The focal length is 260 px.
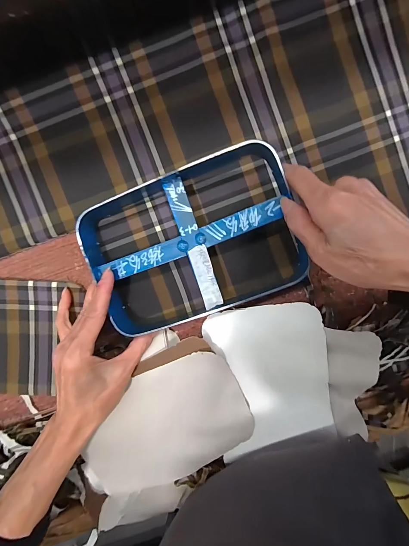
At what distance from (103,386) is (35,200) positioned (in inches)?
8.37

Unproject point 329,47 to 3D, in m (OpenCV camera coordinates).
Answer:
(0.131, -0.236, 0.272)

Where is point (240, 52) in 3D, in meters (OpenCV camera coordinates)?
(0.038, -0.229, 0.270)

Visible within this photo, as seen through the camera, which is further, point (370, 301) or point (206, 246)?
point (370, 301)

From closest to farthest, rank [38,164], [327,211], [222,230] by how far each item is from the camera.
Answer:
[327,211] → [222,230] → [38,164]

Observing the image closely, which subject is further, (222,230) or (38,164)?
(38,164)

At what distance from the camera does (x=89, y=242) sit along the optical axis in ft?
0.88

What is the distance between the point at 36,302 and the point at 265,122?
32.3 cm

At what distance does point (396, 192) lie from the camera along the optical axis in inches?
11.05

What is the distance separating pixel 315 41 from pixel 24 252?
1.281ft

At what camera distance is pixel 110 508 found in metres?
0.30

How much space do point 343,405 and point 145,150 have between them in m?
0.37

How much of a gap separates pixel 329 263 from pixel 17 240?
32.0 cm

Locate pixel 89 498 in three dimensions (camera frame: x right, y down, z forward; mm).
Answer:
(-140, 273, 314)

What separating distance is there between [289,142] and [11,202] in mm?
312

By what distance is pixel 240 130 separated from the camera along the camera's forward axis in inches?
10.93

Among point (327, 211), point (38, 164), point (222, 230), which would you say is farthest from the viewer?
point (38, 164)

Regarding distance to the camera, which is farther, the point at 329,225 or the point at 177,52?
the point at 177,52

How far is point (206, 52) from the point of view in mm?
270

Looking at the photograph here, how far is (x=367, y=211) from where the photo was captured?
0.18 metres

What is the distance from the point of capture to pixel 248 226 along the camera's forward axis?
246 millimetres

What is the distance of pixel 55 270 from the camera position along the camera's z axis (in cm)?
29.8

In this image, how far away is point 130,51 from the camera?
0.878 feet
